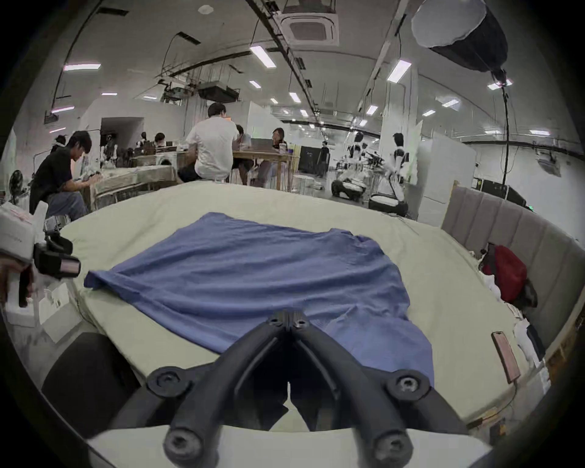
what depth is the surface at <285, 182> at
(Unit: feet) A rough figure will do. 9 ft
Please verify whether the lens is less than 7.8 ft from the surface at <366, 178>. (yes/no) No
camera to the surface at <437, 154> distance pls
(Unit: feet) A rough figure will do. 7 ft
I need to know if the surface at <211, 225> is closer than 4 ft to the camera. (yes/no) Yes
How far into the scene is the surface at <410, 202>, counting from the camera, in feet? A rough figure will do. 10 ft
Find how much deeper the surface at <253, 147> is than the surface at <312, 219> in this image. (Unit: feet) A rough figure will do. 5 ft
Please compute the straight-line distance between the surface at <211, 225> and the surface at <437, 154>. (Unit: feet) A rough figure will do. 11 ft
